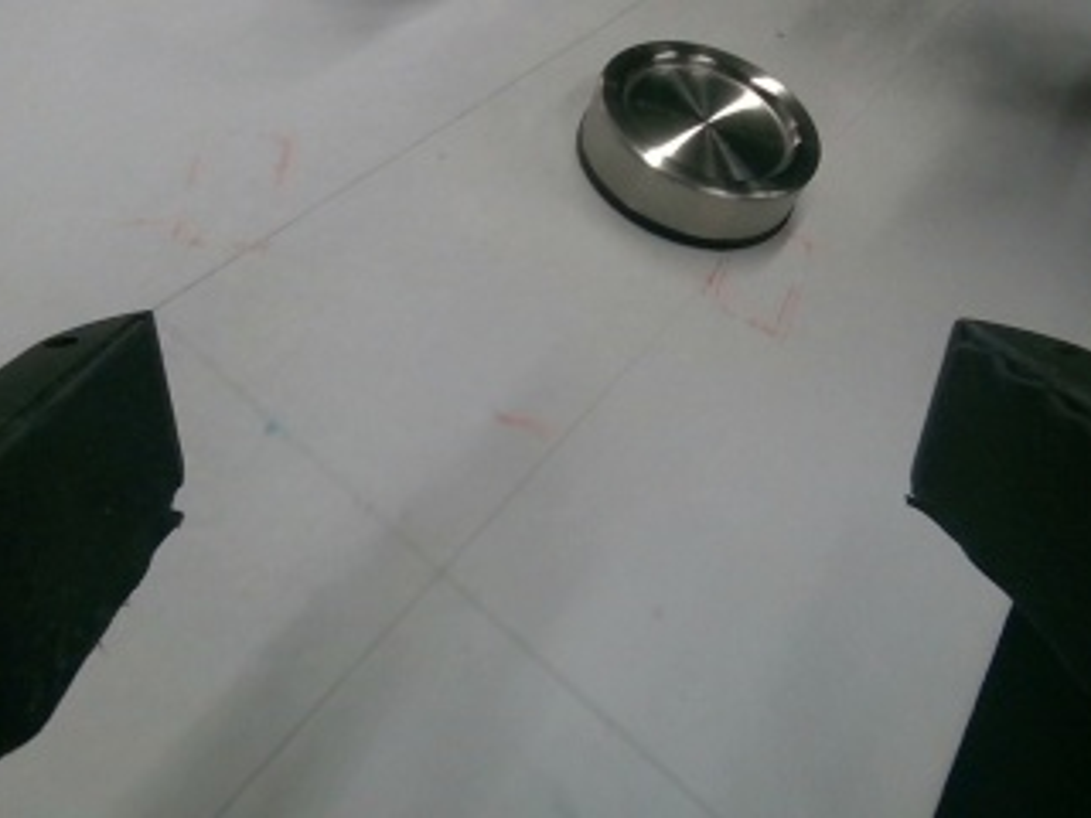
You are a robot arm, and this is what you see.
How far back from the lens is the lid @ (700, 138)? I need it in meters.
Approx. 0.225 meters.
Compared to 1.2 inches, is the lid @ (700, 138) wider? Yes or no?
Yes.
